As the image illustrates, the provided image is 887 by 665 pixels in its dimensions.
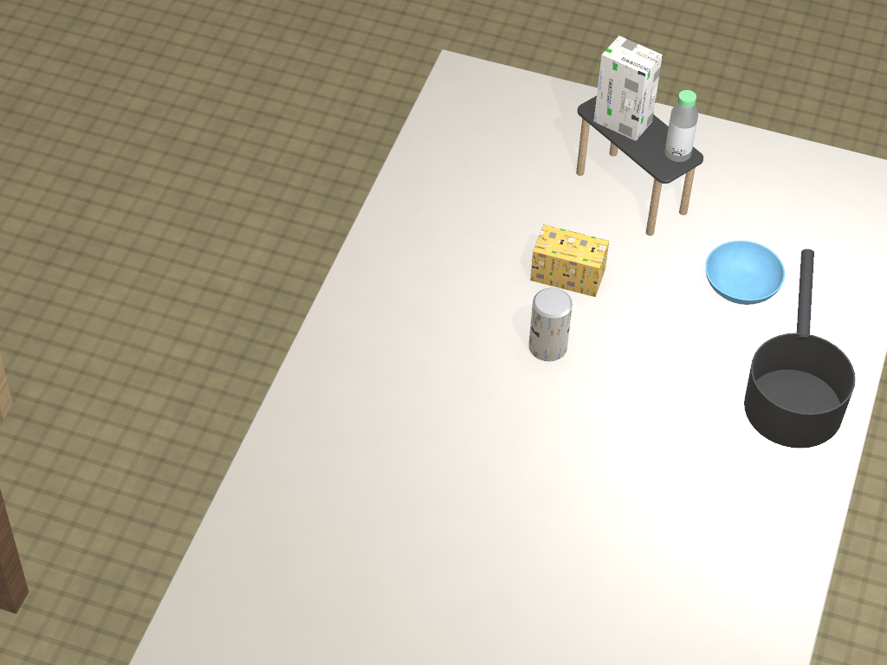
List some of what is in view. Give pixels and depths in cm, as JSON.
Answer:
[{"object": "bottle", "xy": [682, 127], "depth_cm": 322.4}, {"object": "can", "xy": [550, 324], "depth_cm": 311.2}]

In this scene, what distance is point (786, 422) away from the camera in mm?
3041

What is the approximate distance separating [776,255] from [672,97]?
1336 mm

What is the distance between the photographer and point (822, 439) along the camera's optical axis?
10.120 feet

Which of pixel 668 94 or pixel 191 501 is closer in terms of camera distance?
pixel 191 501

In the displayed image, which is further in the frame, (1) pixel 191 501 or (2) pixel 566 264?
(1) pixel 191 501

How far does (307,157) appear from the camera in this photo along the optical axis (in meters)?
4.404

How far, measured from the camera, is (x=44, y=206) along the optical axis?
4284 mm

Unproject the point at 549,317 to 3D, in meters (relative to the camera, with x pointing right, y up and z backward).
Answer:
(0.175, 0.025, -3.100)

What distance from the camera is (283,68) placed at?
4595mm

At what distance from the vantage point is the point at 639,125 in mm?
3294

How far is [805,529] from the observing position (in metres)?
2.987

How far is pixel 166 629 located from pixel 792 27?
259.8 centimetres

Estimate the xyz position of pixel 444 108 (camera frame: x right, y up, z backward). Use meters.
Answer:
(0.002, 0.426, -3.579)

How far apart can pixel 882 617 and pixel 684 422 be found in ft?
2.639

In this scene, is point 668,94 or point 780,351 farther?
point 668,94

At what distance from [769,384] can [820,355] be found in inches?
3.86

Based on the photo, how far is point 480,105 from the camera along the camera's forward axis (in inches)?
141.23
